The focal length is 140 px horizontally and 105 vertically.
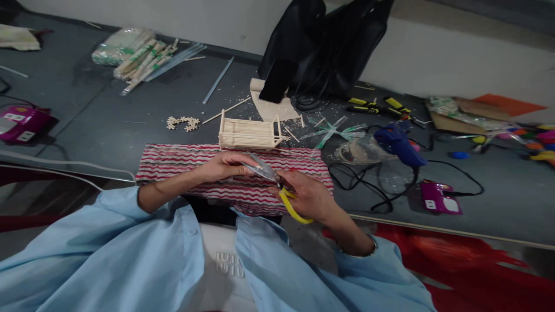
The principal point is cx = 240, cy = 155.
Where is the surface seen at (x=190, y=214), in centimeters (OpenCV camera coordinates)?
(-9.4, 14.9, 26.0)

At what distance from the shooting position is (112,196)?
246 millimetres

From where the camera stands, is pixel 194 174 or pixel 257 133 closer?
pixel 194 174

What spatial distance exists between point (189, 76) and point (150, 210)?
499 mm

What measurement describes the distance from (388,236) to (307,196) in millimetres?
859

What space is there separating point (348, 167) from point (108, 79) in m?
0.741

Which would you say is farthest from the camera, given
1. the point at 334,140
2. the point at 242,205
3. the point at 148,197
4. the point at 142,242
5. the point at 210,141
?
the point at 334,140

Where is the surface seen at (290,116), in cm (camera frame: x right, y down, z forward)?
(15.3, -15.5, 41.5)

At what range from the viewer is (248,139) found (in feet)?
1.062

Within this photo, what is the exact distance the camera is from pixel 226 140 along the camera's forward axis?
317mm

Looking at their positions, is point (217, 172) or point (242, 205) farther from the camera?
point (242, 205)

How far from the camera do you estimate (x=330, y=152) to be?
391 mm

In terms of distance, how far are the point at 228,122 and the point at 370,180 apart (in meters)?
0.437

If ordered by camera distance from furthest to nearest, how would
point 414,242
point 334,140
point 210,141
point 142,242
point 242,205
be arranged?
point 414,242 → point 334,140 → point 210,141 → point 242,205 → point 142,242

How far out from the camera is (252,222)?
28.1cm

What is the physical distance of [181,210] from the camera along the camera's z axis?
10.83 inches

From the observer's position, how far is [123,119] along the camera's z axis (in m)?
0.348

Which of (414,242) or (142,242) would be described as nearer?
(142,242)

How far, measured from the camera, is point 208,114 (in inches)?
15.22

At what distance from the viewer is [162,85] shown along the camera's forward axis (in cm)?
40.9

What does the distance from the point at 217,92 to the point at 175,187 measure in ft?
1.236

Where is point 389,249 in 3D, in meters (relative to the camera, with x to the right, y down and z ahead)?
(0.259, 0.215, 0.238)

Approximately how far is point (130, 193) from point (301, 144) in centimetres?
42.0
